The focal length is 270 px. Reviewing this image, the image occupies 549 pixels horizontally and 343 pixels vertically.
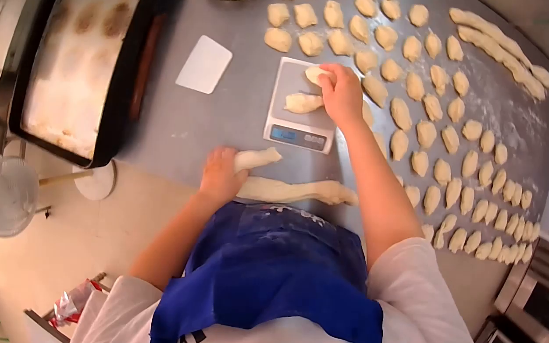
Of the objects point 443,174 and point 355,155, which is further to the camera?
point 443,174

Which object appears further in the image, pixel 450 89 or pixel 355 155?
pixel 450 89

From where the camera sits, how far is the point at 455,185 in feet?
1.919

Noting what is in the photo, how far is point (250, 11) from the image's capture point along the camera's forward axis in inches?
21.92

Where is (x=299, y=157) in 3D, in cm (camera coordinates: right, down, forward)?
(5.7, -3.2, 59.8)

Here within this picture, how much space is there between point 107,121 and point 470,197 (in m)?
0.927

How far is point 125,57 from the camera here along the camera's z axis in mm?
484

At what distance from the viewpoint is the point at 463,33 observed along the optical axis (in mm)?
534

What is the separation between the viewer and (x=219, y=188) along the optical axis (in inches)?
19.73

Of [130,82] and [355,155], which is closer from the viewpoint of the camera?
[355,155]

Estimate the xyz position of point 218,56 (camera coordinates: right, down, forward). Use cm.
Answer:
(-12.5, -26.1, 56.0)

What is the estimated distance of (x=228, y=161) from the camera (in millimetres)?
545

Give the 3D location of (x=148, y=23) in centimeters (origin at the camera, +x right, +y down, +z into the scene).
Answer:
(-29.5, -34.7, 51.3)

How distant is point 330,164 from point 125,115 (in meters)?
0.499

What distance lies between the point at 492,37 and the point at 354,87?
531mm

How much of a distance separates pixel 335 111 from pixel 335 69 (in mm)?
86

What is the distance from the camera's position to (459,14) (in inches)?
20.33

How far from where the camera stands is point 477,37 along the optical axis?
52.2 centimetres

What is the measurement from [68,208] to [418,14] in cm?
200.9

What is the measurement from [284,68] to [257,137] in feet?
0.536

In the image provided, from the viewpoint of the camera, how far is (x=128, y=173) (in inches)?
52.46
